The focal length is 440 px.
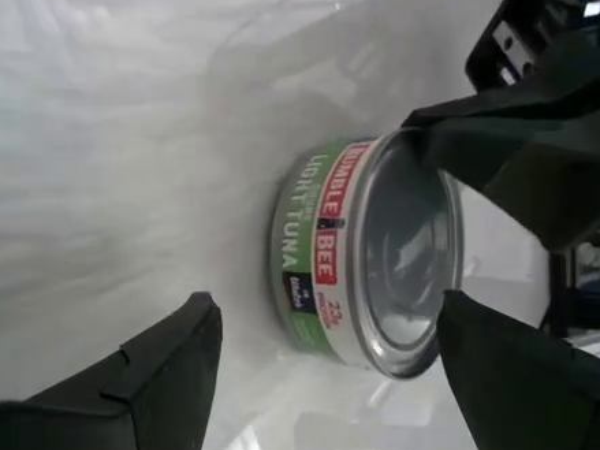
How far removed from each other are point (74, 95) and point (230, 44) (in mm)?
52

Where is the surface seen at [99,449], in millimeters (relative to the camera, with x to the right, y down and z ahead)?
(-23, 26, 49)

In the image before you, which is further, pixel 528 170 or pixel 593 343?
pixel 593 343

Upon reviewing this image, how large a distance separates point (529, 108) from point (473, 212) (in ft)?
0.44

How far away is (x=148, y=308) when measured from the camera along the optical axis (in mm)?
113

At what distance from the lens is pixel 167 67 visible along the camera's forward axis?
116 mm

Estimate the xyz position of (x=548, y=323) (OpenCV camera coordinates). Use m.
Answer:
(0.271, 0.107, 0.484)

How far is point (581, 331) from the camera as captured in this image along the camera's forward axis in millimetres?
458

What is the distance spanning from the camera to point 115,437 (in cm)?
5.3

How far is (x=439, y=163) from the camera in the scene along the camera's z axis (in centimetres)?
16.4

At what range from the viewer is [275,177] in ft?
0.49

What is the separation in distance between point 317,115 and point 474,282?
20.0 centimetres

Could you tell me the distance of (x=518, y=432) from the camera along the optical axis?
74 millimetres

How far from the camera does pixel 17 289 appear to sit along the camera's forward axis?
0.293 ft

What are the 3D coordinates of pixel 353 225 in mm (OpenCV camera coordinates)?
(16, 0, 131)

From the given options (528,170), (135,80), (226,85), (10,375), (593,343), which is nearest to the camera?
(10,375)

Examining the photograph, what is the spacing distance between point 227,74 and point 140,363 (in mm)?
92

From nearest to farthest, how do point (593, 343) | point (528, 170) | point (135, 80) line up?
point (135, 80) → point (528, 170) → point (593, 343)

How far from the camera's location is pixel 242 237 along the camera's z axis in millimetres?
139

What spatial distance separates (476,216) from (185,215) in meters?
0.24

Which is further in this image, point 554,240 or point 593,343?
point 593,343

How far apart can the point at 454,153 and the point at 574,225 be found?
0.06m

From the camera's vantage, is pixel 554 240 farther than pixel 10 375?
Yes
